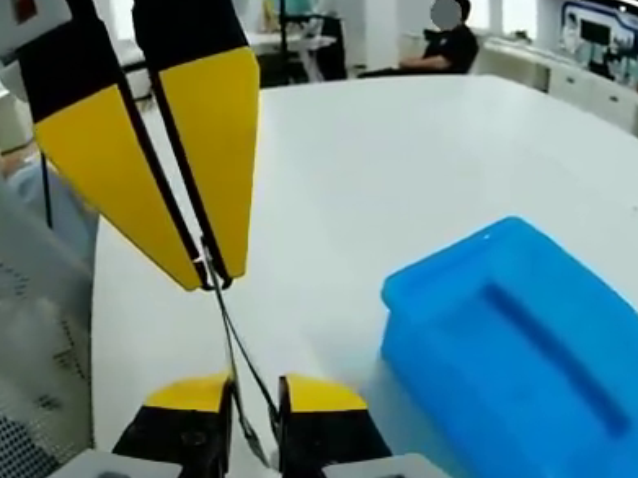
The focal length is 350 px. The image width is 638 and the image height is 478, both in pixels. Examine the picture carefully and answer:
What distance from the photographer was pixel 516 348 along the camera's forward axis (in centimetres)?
18.3

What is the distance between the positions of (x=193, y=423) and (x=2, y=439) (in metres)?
0.156

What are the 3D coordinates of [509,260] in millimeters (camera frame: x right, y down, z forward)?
(129, 17, 207)

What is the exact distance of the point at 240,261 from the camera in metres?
0.069

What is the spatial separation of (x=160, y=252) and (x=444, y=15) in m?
2.249

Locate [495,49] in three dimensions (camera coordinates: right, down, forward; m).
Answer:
(1.712, -1.636, 2.523)

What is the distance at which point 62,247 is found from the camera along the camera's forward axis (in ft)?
0.703

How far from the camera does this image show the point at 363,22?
3.972 meters

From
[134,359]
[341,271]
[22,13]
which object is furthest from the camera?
[341,271]

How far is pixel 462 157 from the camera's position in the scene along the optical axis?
41.4 centimetres

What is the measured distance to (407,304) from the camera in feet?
0.497

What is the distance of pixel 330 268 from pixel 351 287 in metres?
0.024

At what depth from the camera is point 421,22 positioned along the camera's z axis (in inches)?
133.04

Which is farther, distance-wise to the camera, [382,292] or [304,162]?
[304,162]

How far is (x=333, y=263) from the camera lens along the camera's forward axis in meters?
0.252

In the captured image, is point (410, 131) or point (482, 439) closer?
point (482, 439)

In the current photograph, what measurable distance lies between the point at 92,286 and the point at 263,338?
150mm

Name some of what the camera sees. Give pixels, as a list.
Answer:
- blue container (534, 395)
- thin metal tweezers (222, 314)
